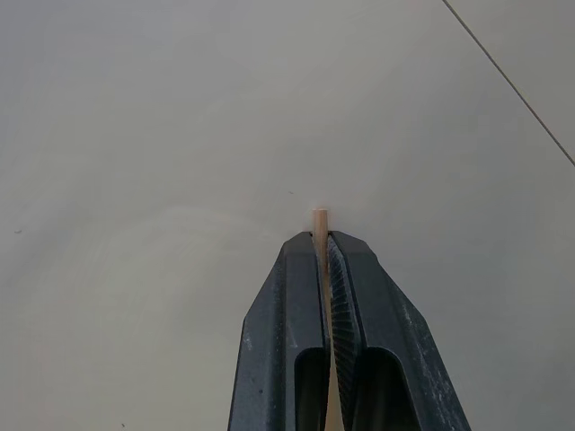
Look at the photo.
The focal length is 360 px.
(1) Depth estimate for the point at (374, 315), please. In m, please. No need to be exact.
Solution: 0.07 m.
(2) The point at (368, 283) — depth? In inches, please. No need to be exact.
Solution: 3 in.
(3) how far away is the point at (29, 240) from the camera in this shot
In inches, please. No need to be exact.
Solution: 4 in.
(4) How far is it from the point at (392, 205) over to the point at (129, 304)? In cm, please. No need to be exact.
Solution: 8 cm.
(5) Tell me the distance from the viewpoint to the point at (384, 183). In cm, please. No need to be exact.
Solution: 11 cm.
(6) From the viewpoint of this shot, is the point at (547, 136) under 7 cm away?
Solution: No.
